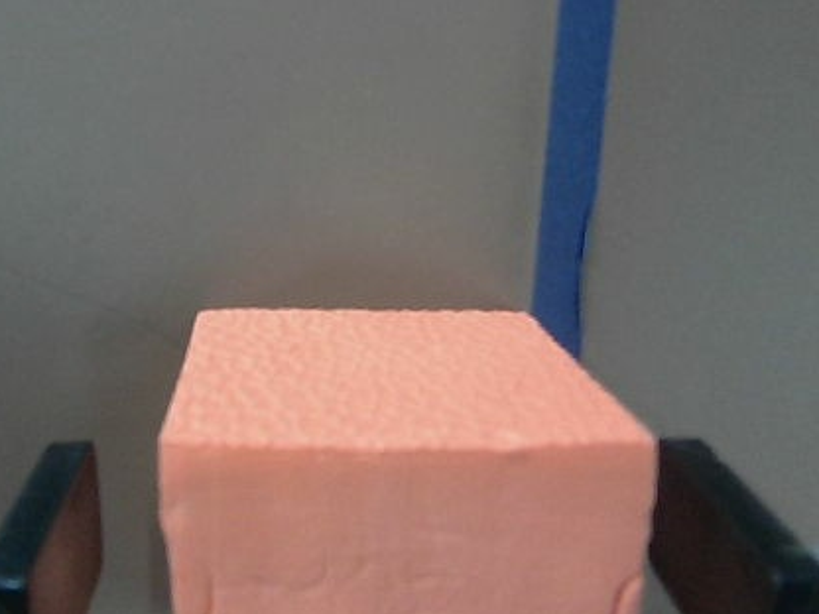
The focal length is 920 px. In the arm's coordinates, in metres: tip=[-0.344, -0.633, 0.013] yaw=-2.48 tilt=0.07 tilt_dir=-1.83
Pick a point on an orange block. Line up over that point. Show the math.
Orange block: at (410, 494)
Where the gripper would land: (371, 468)
Offset right in the image ≈ 0.000 m
Offset up in the image ≈ 0.016 m (measured in the arm's xy plane; from this camera angle, the point appears below the landing spot)
Image right, in the arm's axes = (cos(yaw), sin(yaw)) = (cos(-2.48), sin(-2.48)) = (-0.789, -0.614)
Image up, in the arm's axes = (-sin(yaw), cos(yaw)) = (0.614, -0.789)
Move = offset right × image right + offset up × image up = 0.000 × (-0.789, -0.614) + 0.016 × (0.614, -0.789) = (0.010, -0.013) m
Goal = tip + move = (-0.344, -0.633) + (0.010, -0.013) = (-0.334, -0.646) m
Length of the move = √(0.010² + (-0.013)²) = 0.016 m
Lined up already (within 0.02 m)? 0.016 < 0.02, so yes
